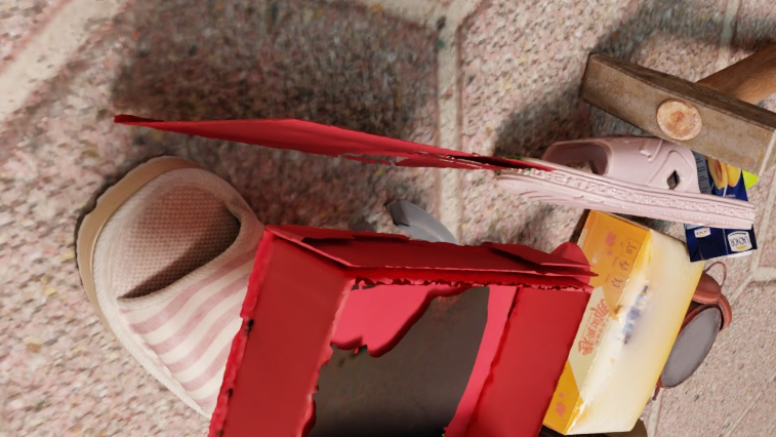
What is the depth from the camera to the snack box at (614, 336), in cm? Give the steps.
Opposite edges: (648, 227), (570, 435)
True size across the view ≈ 20.6 cm
Size in pixels = √((648 − 570)² + (435 − 227)²) = 222 px
Focal length ≈ 940 px
Distance from the camera = focal length × true size / size in pixels = 940 × 20.6 / 222 = 87.2 cm
